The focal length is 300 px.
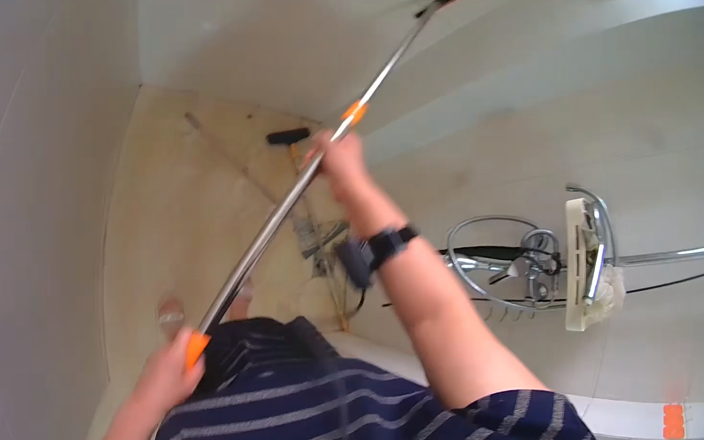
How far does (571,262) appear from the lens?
0.480 m

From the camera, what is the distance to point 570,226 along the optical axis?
1.588 ft

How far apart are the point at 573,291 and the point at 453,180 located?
0.443 m

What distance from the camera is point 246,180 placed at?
4.021 ft

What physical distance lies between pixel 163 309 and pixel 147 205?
41.4 centimetres

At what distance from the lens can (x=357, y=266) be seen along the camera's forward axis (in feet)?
1.224

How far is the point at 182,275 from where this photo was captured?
947 mm

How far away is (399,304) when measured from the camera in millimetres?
349

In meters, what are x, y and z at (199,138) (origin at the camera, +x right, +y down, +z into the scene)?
(-0.687, -0.371, 1.173)

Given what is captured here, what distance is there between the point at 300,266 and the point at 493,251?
3.030 ft

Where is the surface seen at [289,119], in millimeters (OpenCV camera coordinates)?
(-302, -493, 1361)

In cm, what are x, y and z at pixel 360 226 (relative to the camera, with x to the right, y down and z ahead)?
(1.1, 0.8, 37.0)

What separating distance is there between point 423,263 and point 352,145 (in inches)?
7.66

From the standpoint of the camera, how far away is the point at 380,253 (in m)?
0.369

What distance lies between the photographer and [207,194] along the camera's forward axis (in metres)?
1.123

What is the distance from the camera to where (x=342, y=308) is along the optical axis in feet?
4.616
